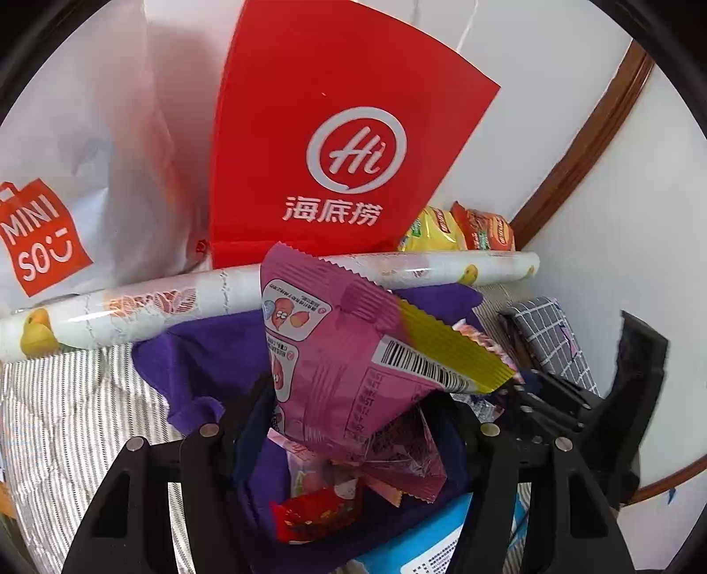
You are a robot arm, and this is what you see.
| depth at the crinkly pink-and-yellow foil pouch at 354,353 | 0.082 m |
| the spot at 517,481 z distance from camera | 0.048 m |
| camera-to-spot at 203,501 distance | 0.044 m |
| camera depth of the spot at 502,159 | 0.399 m |
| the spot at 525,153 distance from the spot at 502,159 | 0.074 m |
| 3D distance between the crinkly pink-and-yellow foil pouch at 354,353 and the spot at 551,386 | 0.209 m |
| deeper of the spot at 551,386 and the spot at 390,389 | the spot at 551,386 |
